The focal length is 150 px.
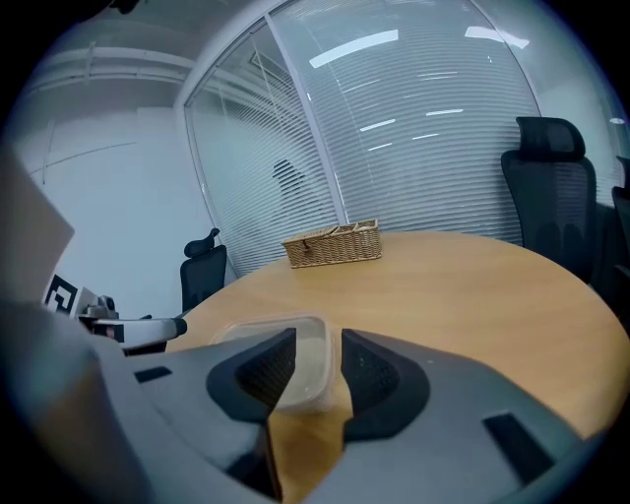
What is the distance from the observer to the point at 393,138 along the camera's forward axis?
47.4 cm

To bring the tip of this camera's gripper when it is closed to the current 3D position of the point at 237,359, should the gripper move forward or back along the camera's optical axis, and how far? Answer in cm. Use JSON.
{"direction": "back", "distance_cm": 4.5}

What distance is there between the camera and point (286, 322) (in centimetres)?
20.6

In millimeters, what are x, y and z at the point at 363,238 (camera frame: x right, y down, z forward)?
(130, -42, 393)

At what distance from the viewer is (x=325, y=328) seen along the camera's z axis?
17.4cm

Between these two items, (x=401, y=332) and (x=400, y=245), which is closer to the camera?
(x=401, y=332)

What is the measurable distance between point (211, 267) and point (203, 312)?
1.907 ft

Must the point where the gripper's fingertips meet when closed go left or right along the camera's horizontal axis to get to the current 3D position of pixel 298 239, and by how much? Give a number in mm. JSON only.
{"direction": "left", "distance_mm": 48}

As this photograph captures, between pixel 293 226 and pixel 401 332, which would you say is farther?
pixel 293 226

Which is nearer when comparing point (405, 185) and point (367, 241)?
point (367, 241)

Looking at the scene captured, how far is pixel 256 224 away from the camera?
955 mm

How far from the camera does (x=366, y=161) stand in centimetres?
55.9

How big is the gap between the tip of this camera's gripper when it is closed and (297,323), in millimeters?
107

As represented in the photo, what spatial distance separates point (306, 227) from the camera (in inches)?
31.52

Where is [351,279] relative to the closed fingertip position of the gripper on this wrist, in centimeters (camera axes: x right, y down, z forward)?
(9.2, 0.7, 23.9)

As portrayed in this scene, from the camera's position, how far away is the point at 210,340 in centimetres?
25.2

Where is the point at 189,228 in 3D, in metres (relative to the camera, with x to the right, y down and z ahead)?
(-1.082, -0.216, 1.039)

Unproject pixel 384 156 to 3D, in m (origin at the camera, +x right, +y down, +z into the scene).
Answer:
(0.282, -0.406, 0.519)

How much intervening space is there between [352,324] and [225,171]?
120.4cm

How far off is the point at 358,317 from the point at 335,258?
238 mm

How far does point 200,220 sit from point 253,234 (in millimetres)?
600

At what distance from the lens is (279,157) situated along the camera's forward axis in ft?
2.302

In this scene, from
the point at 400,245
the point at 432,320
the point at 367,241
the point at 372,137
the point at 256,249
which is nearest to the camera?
the point at 432,320

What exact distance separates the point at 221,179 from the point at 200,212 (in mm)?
398

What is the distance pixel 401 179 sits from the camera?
531 mm

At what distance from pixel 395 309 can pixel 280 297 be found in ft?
0.854

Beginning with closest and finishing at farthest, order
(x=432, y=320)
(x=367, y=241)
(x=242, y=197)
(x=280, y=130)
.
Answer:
(x=432, y=320) → (x=367, y=241) → (x=280, y=130) → (x=242, y=197)
